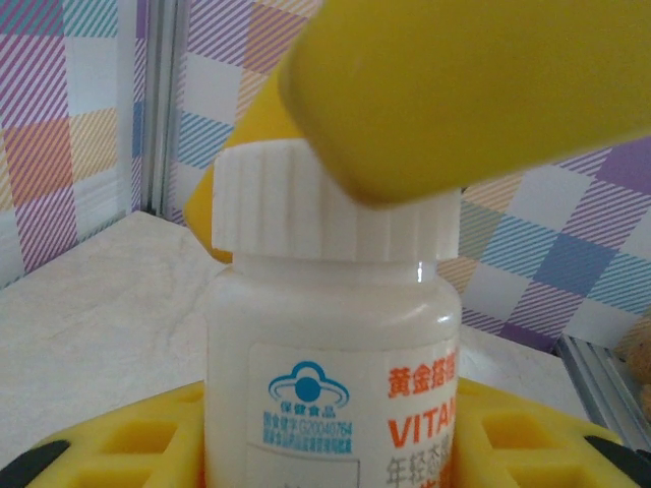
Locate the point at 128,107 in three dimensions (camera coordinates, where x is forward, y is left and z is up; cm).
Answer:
(57.8, 27.8, 20.1)

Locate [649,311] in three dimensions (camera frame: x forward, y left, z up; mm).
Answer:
(616, -514, -103)

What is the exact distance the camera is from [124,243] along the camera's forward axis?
566mm

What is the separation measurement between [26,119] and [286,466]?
1.670 ft

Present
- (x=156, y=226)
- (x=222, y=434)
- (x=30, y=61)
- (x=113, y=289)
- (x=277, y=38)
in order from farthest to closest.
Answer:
(x=156, y=226), (x=277, y=38), (x=113, y=289), (x=30, y=61), (x=222, y=434)

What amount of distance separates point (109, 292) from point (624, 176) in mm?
691

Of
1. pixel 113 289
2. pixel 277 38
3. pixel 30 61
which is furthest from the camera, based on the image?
pixel 277 38

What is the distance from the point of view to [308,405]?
0.160ft

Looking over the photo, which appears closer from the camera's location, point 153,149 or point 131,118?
point 131,118

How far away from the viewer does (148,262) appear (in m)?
0.543

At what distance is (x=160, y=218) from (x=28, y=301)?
247mm

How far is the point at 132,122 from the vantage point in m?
0.599

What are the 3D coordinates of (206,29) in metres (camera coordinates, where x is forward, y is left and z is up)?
(0.579, 0.165, 0.315)

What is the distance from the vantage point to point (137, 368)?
0.397m

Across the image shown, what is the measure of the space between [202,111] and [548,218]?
55.5 centimetres

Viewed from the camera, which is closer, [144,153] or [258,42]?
[258,42]

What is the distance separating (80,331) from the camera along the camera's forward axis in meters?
0.416

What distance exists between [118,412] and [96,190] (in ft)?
1.908

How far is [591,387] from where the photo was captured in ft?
1.814

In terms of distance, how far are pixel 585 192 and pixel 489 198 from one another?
128 mm

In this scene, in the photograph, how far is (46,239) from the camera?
1.631 feet

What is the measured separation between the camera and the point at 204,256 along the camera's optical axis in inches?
23.20

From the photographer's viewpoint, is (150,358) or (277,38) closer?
(150,358)
